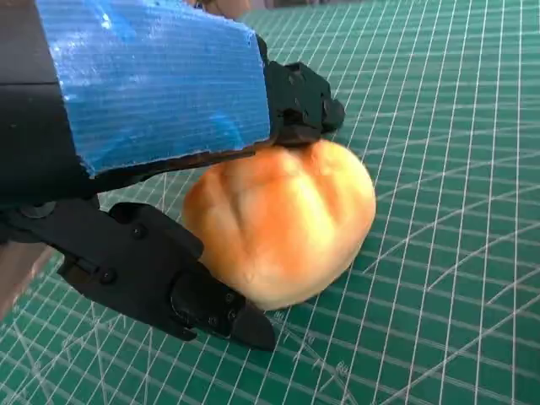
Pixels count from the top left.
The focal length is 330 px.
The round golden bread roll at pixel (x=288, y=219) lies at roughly 11.5 cm from the camera.
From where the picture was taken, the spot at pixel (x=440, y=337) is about 11.3 cm away.
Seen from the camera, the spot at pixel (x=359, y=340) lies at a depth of 12.0 cm.
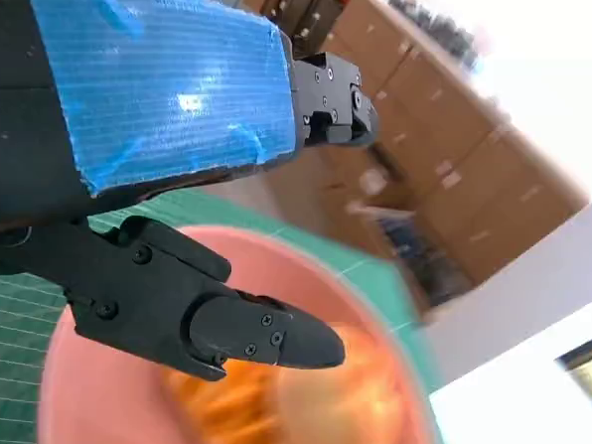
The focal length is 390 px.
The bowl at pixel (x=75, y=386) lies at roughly 15.7 cm from the camera.
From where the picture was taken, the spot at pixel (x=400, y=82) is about 190.1 cm away.
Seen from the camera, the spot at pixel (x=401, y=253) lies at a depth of 158.7 cm.
